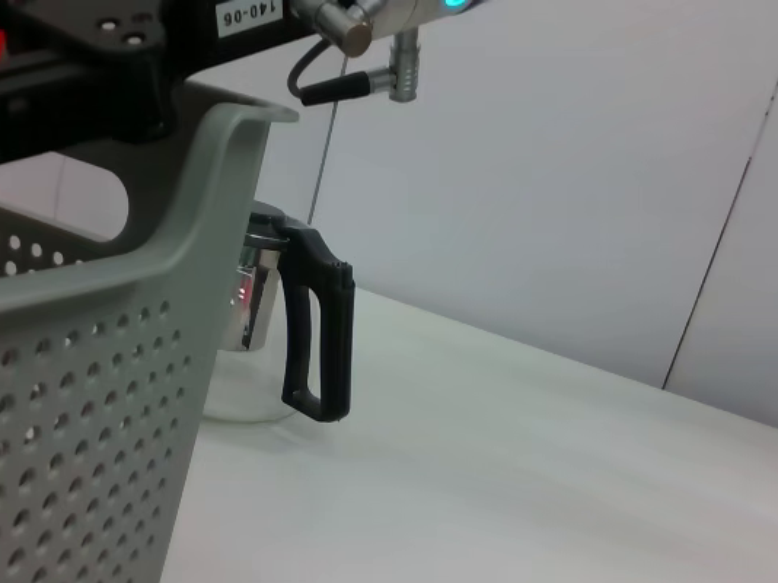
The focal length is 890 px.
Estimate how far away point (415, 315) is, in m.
0.85
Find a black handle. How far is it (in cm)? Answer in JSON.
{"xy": [308, 265], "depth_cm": 48.2}
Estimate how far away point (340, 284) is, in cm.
47.6
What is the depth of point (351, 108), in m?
0.87
